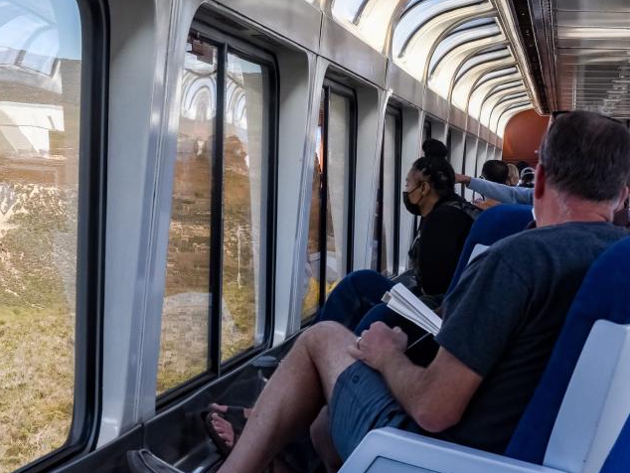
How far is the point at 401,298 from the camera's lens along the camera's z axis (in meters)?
2.78

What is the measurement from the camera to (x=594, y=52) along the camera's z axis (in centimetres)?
1176

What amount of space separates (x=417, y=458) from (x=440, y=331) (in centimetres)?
31

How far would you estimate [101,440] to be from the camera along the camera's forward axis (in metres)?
3.67

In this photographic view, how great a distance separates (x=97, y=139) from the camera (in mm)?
3617

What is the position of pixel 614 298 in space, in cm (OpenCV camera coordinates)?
(62, 13, 209)

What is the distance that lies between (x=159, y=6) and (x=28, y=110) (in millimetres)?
671

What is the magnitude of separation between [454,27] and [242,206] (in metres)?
6.03

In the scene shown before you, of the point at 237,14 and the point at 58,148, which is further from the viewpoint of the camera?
the point at 237,14

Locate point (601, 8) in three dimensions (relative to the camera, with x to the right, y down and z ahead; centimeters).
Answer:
(254, -202, 881)

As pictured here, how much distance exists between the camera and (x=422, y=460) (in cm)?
235

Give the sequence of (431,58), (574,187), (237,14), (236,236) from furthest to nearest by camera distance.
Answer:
(431,58)
(236,236)
(237,14)
(574,187)

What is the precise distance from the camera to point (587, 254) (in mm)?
2414

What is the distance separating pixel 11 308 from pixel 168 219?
0.88 meters

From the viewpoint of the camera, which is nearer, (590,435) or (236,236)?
(590,435)

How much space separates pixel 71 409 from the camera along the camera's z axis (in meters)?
3.64

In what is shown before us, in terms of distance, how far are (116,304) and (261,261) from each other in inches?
88.0

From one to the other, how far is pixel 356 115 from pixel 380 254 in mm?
2576

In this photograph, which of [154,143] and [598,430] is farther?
[154,143]

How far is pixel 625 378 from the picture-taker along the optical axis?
6.81 feet

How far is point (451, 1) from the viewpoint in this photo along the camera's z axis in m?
9.83

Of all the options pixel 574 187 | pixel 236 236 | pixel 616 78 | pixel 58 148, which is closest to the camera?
pixel 574 187

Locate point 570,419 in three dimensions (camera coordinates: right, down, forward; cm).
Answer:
(56, 40, 220)
